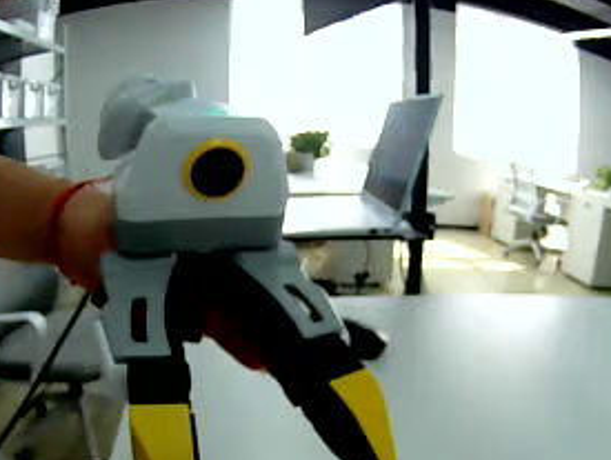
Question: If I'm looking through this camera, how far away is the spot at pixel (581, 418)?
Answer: Looks like 43.9 cm.

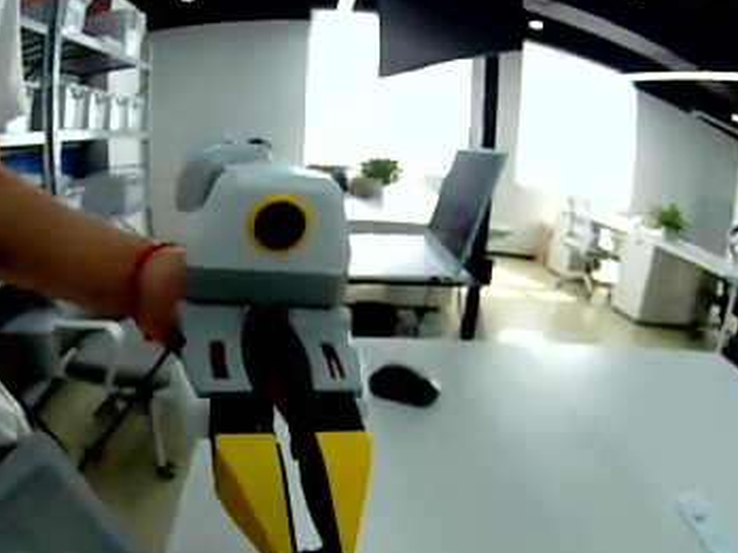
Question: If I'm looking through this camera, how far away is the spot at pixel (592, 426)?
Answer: Looks like 56.7 cm.

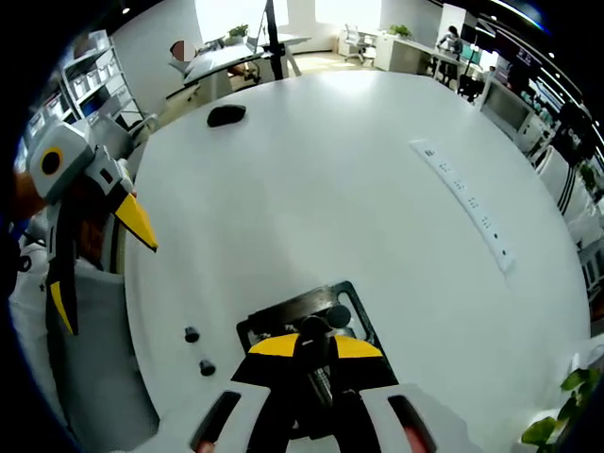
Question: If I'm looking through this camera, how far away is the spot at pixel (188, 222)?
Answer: Looks like 26.1 cm.

